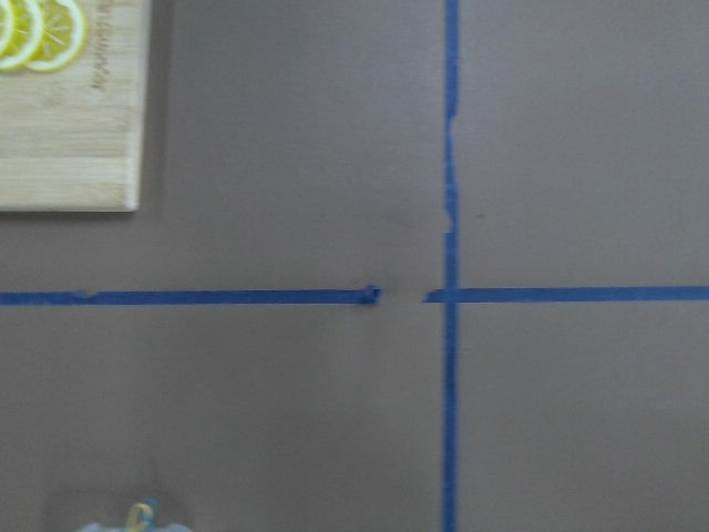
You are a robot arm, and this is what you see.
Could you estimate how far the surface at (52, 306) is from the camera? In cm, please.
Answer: Roughly 38 cm.
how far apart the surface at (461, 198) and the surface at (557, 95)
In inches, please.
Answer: Around 4 in.
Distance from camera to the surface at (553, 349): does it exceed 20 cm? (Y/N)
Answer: Y
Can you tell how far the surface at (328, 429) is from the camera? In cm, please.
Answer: 37 cm or so.
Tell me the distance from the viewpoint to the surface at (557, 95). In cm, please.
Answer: I'd estimate 38 cm.
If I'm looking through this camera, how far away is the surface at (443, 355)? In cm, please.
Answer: That's 37 cm.
